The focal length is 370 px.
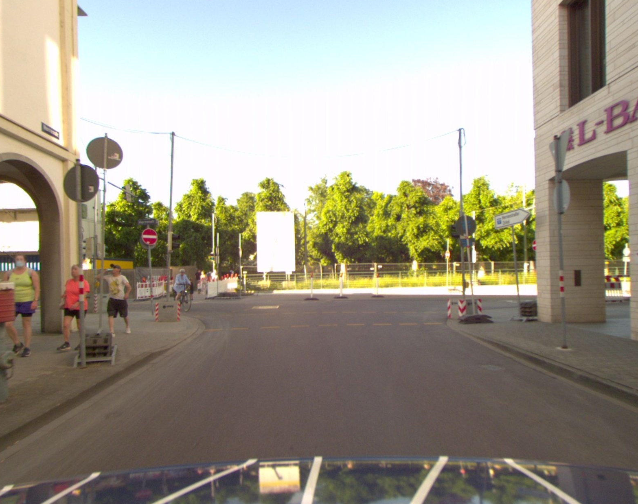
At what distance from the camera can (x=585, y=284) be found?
9.26m

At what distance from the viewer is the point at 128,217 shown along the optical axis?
34.1m

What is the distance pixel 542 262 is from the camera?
31.5 ft

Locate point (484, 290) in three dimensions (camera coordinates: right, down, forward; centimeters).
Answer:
(1283, 304, 2859)

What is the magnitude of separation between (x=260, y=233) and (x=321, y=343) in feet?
75.5

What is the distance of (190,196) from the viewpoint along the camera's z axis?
3454 cm

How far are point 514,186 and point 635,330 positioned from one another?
62095 mm

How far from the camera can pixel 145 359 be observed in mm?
6790

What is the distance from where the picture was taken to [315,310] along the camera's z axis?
1489 cm

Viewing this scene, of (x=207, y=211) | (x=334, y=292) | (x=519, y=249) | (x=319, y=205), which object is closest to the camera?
(x=334, y=292)

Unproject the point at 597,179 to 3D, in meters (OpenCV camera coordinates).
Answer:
(6.87, -1.77, 9.23)

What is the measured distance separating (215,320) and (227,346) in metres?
4.47

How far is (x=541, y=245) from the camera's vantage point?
9.65m

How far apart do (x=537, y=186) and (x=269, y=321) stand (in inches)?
338

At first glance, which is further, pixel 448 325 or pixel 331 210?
pixel 331 210

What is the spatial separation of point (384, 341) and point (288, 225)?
23.1 m

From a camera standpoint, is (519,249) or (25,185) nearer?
(25,185)

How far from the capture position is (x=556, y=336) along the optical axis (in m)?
8.31

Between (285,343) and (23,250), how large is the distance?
80.7 ft

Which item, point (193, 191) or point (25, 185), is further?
point (193, 191)

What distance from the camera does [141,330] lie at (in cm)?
1026

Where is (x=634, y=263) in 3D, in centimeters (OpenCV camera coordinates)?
(589, 23, 691)

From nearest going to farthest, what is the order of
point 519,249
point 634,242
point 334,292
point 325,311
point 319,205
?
point 634,242 < point 325,311 < point 334,292 < point 519,249 < point 319,205
